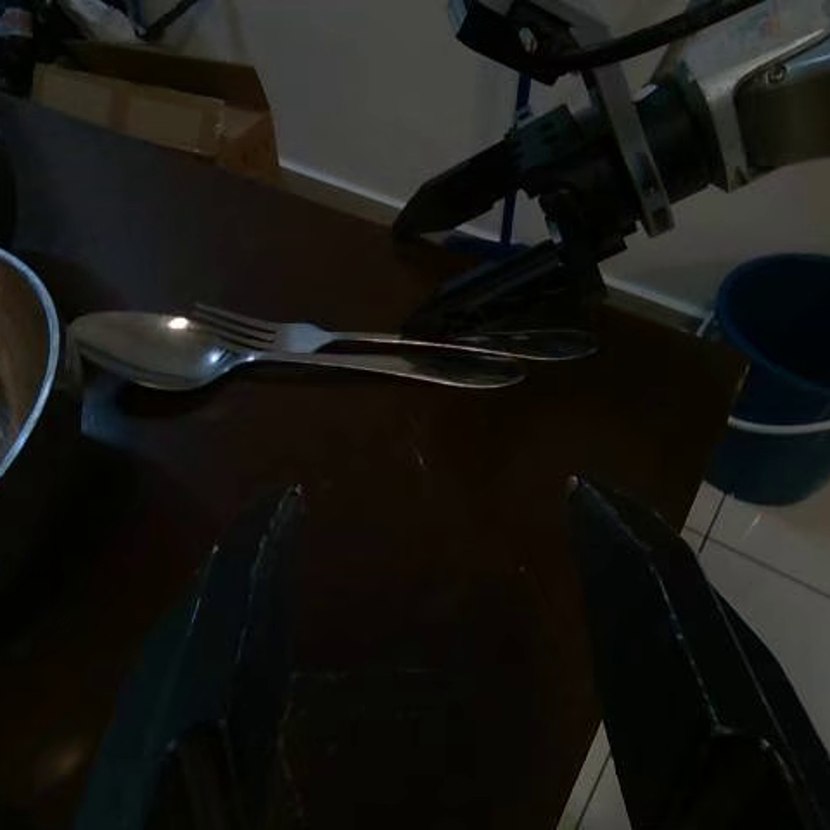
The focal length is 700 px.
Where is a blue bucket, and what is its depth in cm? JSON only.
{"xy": [798, 415], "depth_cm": 87.2}
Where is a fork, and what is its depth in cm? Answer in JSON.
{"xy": [301, 338], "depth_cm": 30.6}
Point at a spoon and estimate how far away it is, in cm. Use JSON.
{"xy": [151, 353], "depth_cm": 28.4}
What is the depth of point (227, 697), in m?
0.068
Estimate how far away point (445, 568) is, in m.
0.233
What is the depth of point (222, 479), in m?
0.257
